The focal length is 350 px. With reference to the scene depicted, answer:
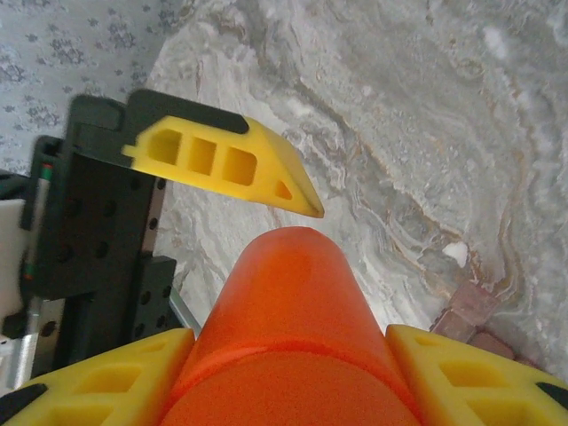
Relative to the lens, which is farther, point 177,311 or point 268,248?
point 177,311

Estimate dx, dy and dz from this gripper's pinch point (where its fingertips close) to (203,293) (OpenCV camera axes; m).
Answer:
(-0.112, 0.073, 0.377)

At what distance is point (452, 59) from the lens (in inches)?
12.10

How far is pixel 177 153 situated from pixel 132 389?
0.075 m

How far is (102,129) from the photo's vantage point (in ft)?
0.362

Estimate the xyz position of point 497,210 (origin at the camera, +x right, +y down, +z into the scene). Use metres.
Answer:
(0.174, -0.002, 0.282)

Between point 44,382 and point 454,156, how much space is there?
0.318m

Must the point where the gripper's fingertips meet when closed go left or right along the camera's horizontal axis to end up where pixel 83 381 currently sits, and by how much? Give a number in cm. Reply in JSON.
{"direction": "left", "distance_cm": 4.1}

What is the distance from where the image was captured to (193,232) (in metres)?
0.489

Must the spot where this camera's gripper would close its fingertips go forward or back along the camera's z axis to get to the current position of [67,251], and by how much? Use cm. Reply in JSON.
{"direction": "forward", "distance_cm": 2.8}

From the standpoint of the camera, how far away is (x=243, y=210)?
43.8 cm

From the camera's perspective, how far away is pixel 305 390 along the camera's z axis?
53 millimetres

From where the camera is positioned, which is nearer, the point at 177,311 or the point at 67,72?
the point at 177,311

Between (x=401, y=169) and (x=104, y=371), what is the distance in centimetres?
30.6

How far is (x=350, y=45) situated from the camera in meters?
0.365

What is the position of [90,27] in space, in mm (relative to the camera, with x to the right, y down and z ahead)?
(-300, -288, 531)

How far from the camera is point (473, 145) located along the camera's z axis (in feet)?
0.966

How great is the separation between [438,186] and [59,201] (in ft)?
0.947

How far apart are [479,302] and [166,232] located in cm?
41.8

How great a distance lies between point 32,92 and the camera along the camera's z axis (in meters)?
0.535

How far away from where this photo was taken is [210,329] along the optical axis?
0.074 metres

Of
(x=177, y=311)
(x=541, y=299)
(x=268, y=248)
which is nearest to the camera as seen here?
(x=268, y=248)

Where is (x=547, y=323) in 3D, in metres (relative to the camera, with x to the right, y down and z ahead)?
(0.199, 0.083, 0.260)

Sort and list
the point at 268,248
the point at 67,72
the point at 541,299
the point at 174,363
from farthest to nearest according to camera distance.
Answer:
the point at 67,72, the point at 541,299, the point at 268,248, the point at 174,363

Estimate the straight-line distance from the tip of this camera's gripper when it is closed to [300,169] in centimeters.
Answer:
5.7

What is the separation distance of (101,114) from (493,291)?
302 millimetres
